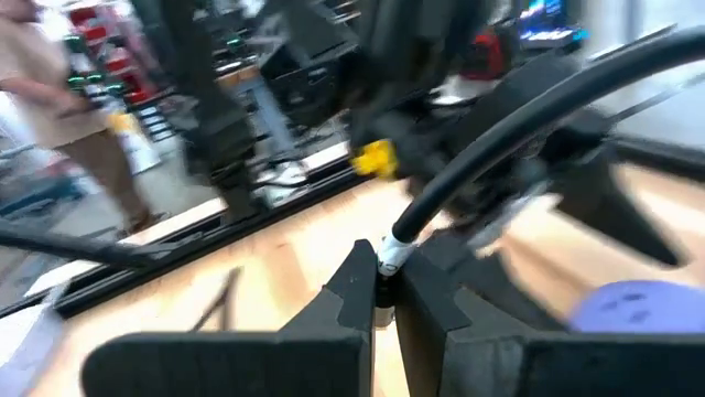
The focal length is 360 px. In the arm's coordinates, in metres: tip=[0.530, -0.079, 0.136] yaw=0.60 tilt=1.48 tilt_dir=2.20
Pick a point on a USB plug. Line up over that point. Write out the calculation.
USB plug: at (388, 256)
Spot straight below the gripper: below the image
Error right in the image ~ 0.003 m
Error up in the image ~ -0.019 m, ignoring height (the point only appears above the landing spot because of the viewpoint)
Image right, in the arm's axes = (cos(yaw), sin(yaw)) = (cos(0.60), sin(0.60)) = (0.825, 0.565)
Image up, in the arm's axes = (-sin(yaw), cos(yaw)) = (-0.565, 0.825)
Move = error right * image right + error up * image up = 0.003 * (0.825, 0.565) + (-0.019) * (-0.565, 0.825) = (0.013, -0.014) m
Target = tip + move = (0.530, -0.079) + (0.013, -0.014) = (0.543, -0.093) m
Distance to move = sqrt(0.013**2 + (-0.014)**2) = 0.019 m
Lined up before moving (within 0.02 m)? 0.019 < 0.02, so yes
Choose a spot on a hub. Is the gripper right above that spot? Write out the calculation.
Hub: at (638, 307)
Spot straight below the gripper: below the image
Error right in the image ~ 0.112 m
Error up in the image ~ 0.056 m
Image right, in the arm's axes = (cos(yaw), sin(yaw)) = (cos(0.60), sin(0.60)) = (0.825, 0.565)
Image up, in the arm's axes = (-sin(yaw), cos(yaw)) = (-0.565, 0.825)
Move = error right * image right + error up * image up = 0.112 * (0.825, 0.565) + 0.056 * (-0.565, 0.825) = (0.061, 0.109) m
Target = tip + move = (0.530, -0.079) + (0.061, 0.109) = (0.591, 0.030) m
Distance to move = sqrt(0.061**2 + 0.109**2) = 0.125 m
Lined up (within 0.02 m)? 0.125 >= 0.02, so no
